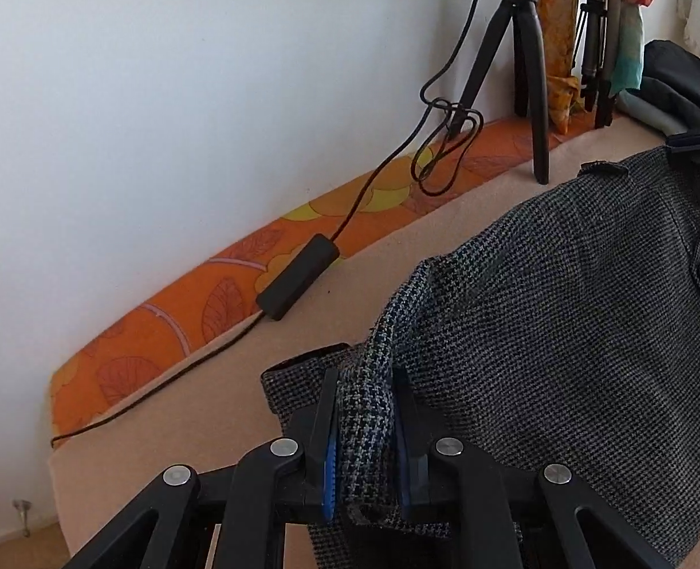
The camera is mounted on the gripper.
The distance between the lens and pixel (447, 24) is 0.242 m.
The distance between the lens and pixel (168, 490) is 0.062 m.
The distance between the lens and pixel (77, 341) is 0.272 m.
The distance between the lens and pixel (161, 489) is 0.062 m.
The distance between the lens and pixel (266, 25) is 0.188 m.
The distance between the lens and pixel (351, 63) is 0.238 m.
